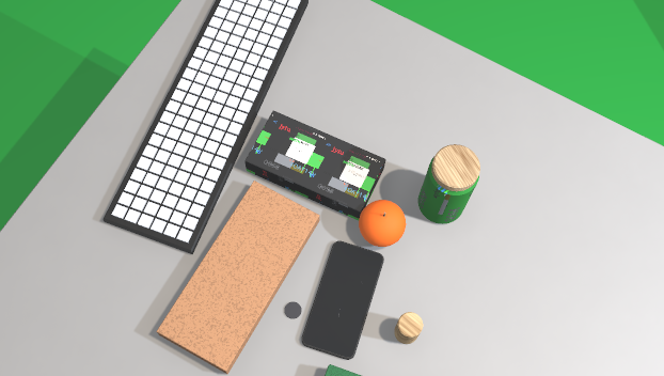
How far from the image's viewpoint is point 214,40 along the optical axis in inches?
47.19

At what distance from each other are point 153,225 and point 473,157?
0.433 metres

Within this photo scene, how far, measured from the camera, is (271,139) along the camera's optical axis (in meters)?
1.115

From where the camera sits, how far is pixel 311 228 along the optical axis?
3.539 ft

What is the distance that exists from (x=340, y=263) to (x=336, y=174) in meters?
0.121

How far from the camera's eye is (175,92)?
1160 millimetres

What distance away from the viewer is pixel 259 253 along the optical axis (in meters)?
1.063

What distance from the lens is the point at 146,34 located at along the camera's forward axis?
2218 millimetres

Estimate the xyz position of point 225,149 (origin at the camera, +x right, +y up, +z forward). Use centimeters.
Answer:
(-14.8, 5.4, 112.8)

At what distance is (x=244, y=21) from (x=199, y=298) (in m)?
0.428

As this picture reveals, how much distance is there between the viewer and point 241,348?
1.029 meters

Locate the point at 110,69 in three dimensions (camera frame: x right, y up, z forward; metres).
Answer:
(-0.594, 0.316, 2.173)

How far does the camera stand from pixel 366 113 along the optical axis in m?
1.175

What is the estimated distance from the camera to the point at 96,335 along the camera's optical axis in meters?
1.041

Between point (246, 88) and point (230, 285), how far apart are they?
298 millimetres

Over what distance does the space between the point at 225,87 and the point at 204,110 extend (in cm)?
4.7

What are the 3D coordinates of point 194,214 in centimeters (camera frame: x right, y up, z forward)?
(-18.5, -3.5, 109.0)
